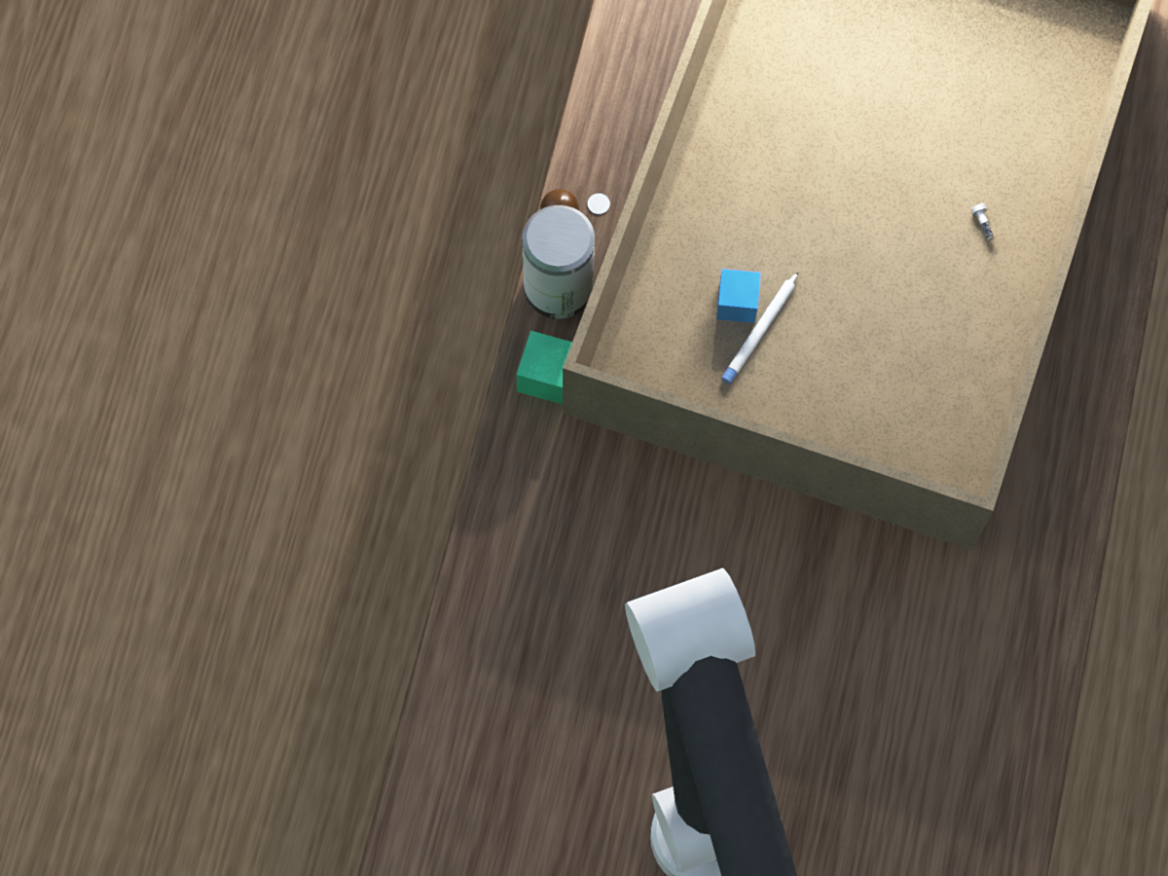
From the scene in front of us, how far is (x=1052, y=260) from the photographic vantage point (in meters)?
2.444

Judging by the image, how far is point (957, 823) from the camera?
226.7 cm

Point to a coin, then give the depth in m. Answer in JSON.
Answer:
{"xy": [599, 203], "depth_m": 2.460}

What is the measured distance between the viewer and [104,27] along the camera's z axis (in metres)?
3.497

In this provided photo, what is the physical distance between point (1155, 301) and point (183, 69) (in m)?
1.344

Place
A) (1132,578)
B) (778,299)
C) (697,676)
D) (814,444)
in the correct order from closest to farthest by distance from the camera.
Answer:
(697,676), (814,444), (778,299), (1132,578)

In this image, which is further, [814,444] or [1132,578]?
[1132,578]

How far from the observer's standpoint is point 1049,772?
7.489 feet

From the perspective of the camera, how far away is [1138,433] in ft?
10.876

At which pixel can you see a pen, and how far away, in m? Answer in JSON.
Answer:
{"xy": [759, 330], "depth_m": 2.406}

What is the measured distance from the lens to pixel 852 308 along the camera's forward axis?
2.426 meters

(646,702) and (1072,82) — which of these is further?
(1072,82)

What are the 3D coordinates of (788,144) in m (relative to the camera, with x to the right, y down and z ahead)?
(0.199, -0.285, 2.482)

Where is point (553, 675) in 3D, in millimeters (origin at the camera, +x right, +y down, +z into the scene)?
(-28, 214, 2308)

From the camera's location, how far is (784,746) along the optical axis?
2.288m

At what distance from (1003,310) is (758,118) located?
1.001 ft

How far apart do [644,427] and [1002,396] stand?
34.1cm

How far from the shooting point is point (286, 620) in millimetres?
3223

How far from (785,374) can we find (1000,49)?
0.408 metres
